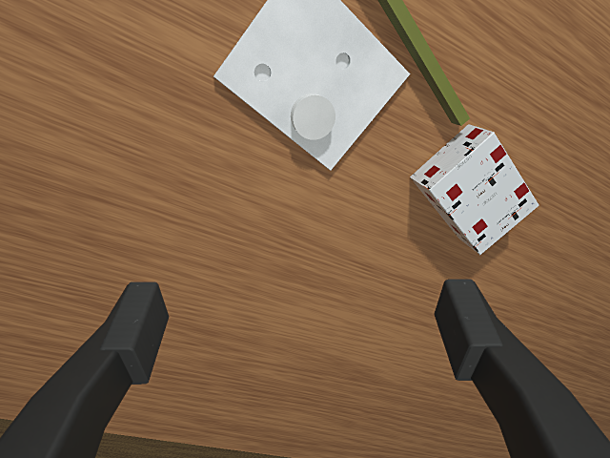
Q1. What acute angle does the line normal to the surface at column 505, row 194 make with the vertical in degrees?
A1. Approximately 0°.

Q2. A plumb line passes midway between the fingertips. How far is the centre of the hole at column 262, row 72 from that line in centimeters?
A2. Approximately 7 cm.

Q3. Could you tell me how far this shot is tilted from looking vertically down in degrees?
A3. Approximately 27°.

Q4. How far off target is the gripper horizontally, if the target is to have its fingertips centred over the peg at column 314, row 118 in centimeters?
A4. Approximately 7 cm.

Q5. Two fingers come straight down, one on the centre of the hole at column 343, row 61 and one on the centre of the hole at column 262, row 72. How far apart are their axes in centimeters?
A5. Approximately 8 cm.

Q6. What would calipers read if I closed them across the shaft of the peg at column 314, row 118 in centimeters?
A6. Approximately 4 cm.

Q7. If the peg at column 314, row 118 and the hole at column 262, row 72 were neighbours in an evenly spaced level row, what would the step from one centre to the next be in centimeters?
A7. Approximately 6 cm.

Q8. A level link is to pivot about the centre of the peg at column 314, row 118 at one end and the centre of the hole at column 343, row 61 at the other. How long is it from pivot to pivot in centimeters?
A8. Approximately 6 cm.

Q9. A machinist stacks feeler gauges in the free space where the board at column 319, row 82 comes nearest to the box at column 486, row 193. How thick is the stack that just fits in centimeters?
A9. Approximately 8 cm.

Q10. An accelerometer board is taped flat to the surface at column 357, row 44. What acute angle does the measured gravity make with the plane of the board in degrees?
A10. Approximately 90°.

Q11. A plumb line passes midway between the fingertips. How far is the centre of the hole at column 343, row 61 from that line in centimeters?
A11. Approximately 12 cm.

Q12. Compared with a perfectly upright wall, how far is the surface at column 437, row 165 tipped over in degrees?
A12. Approximately 0°.

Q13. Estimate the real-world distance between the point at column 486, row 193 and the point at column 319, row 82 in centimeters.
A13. Approximately 21 cm.

